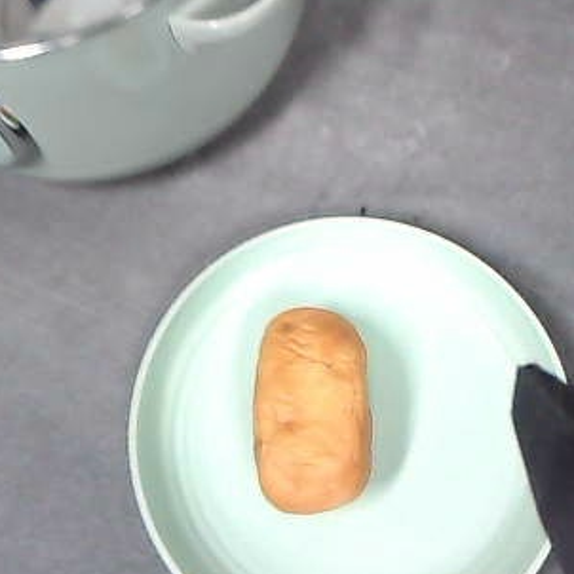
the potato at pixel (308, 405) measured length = 3.4 in
